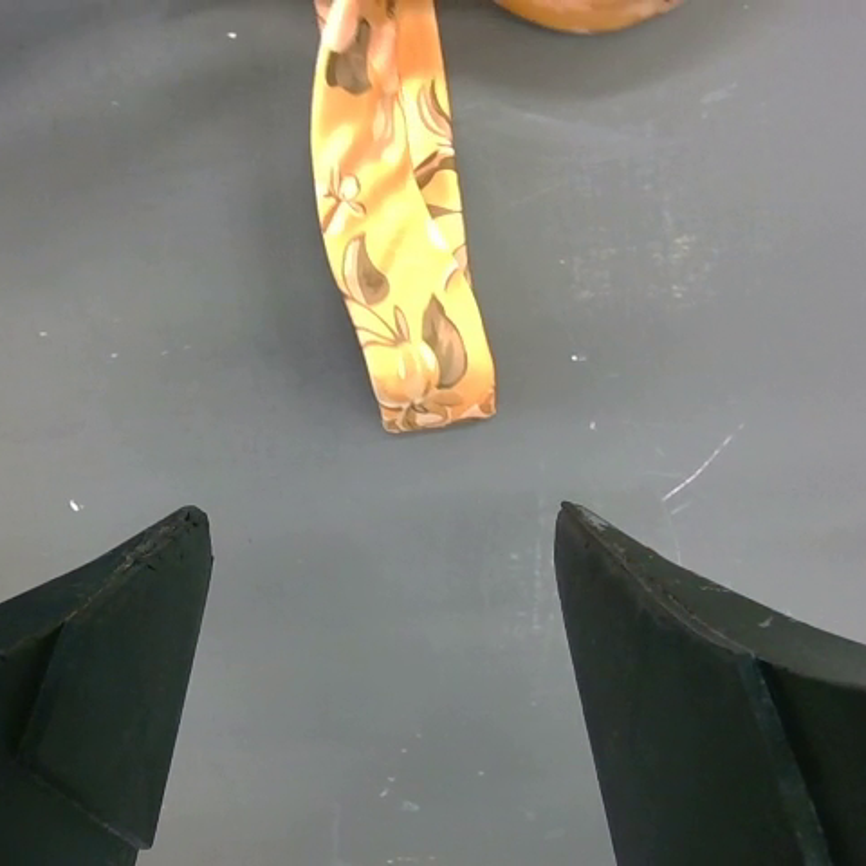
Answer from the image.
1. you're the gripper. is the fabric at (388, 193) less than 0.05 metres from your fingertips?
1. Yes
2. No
2.
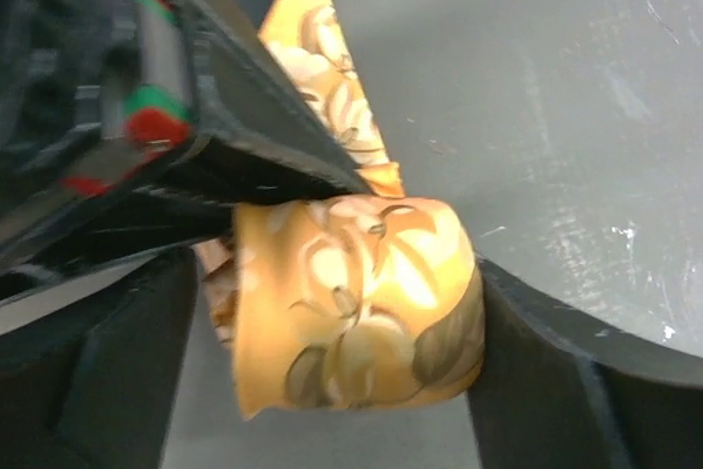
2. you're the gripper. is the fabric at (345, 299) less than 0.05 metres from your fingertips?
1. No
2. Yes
2.
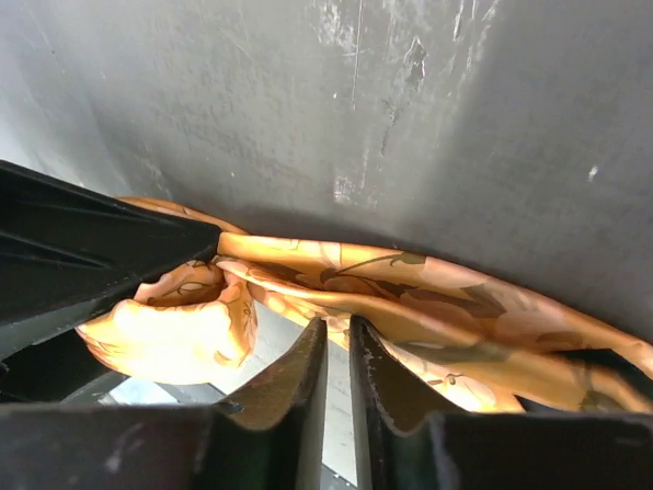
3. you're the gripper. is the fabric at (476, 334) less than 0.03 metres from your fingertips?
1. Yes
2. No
2.
